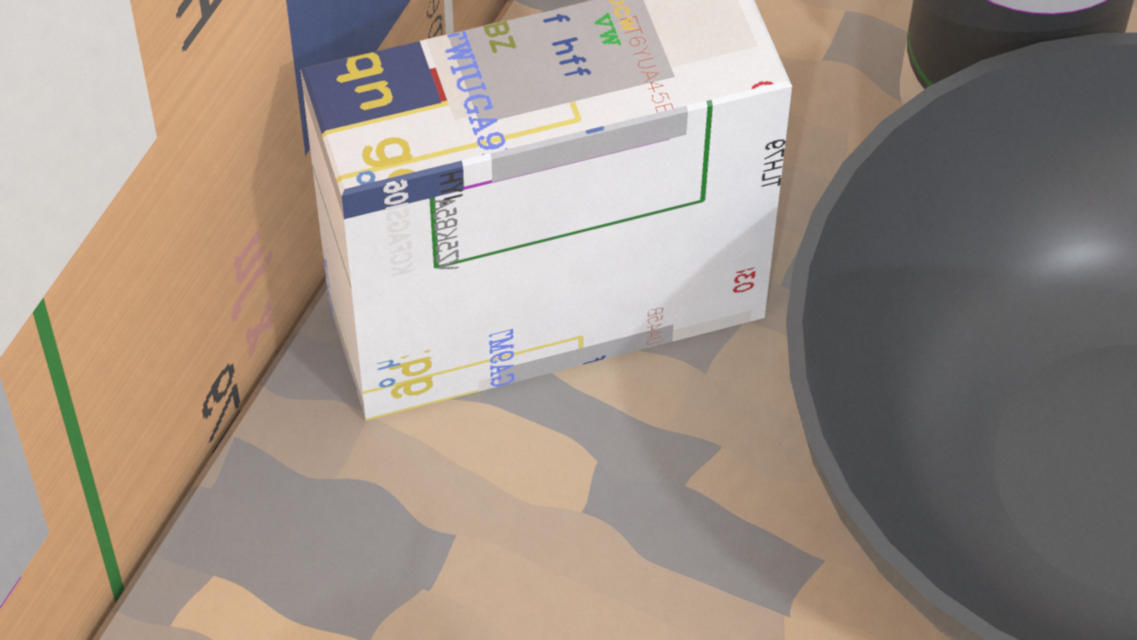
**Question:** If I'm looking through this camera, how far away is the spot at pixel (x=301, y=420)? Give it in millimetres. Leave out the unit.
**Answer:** 562

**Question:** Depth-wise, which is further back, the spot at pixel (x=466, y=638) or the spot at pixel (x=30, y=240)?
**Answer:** spot at pixel (x=466, y=638)

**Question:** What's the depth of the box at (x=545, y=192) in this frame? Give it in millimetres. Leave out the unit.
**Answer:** 514

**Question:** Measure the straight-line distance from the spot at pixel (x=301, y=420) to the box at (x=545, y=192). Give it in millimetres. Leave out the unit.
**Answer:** 81

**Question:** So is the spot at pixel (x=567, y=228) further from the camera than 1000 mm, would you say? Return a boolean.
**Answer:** False

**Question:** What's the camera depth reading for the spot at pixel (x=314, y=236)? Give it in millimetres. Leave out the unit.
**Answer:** 571

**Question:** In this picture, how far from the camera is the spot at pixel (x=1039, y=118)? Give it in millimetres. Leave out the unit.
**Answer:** 561

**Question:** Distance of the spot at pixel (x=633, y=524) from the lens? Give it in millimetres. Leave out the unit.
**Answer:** 549

